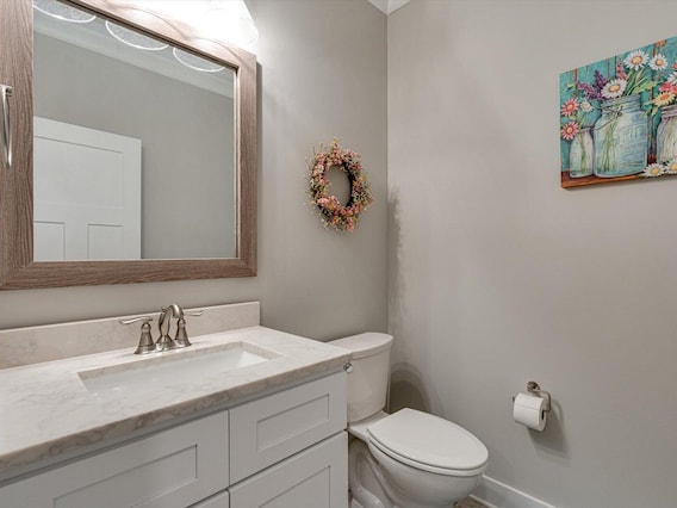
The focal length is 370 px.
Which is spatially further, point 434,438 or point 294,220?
point 294,220

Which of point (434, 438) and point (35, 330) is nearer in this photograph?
point (35, 330)

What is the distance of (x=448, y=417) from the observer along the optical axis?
6.23 feet

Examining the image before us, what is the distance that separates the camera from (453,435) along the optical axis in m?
1.47

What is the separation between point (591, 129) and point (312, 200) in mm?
1199

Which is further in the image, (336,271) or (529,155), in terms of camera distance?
(336,271)

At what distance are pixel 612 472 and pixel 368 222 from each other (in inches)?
59.9

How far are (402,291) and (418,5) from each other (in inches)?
62.9

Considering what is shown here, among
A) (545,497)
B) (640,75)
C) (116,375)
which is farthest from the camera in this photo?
(545,497)

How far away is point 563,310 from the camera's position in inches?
59.6

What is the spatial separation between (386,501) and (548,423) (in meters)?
0.76

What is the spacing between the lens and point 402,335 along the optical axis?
6.97ft

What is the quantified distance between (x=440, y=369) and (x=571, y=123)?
130 centimetres

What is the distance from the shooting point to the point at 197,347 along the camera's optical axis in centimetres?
122

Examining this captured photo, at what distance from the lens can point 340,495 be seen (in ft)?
3.72

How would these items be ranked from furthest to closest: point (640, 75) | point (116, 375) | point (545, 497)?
point (545, 497), point (640, 75), point (116, 375)

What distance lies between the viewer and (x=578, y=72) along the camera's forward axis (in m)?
1.44

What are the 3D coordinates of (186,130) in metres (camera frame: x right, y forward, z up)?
(-0.57, 1.42, 0.47)

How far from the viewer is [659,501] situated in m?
1.28

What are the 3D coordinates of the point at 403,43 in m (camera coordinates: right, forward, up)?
(0.38, 2.11, 1.21)

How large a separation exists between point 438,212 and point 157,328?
4.60 ft

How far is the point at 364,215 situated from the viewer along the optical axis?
206cm

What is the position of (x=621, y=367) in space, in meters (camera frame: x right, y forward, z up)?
(1.08, 1.37, -0.43)
